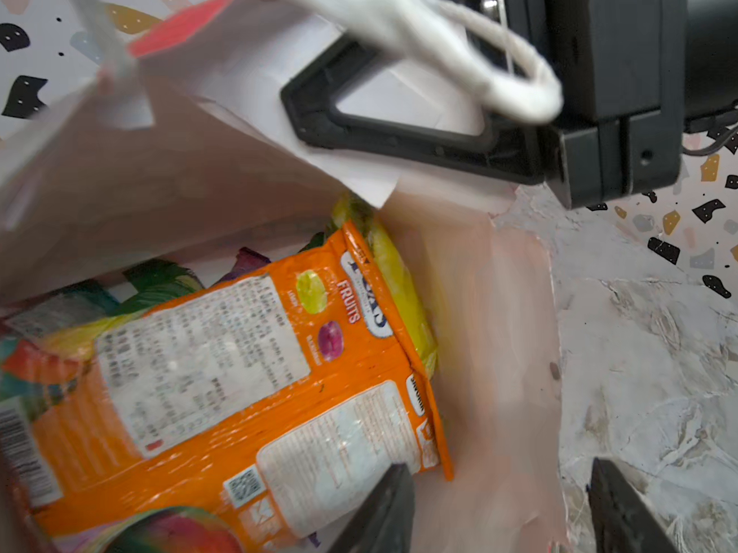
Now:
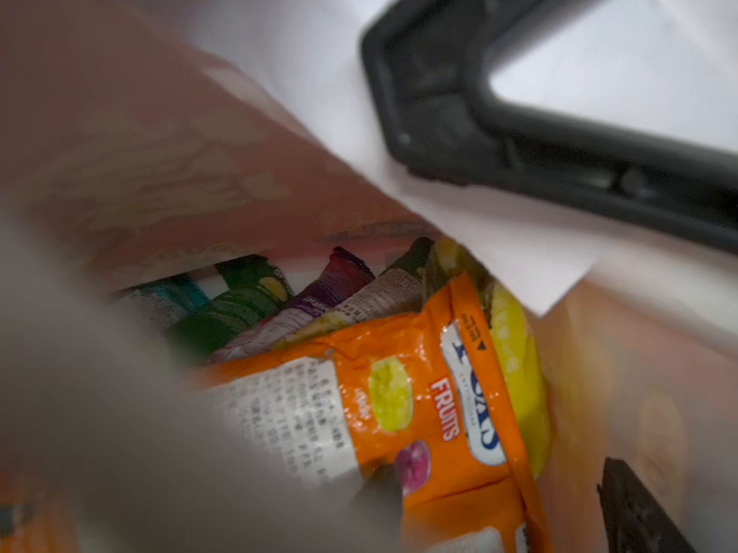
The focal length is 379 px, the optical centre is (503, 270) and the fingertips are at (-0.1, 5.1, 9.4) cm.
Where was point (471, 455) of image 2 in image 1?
[369, 332]
